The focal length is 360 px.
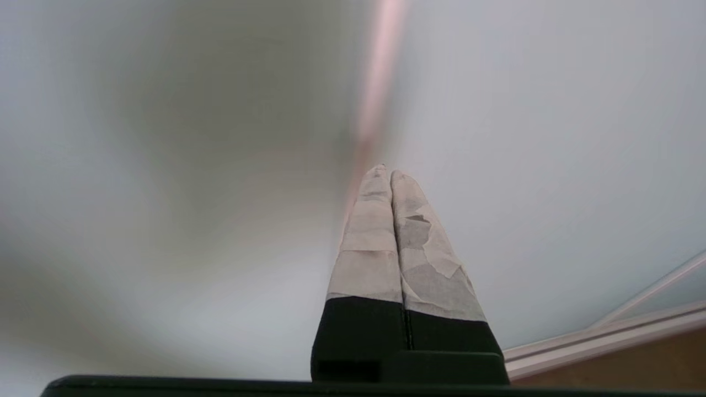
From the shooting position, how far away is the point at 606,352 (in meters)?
0.999

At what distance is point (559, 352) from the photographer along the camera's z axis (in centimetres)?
93.3

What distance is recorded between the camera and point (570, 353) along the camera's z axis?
0.942m
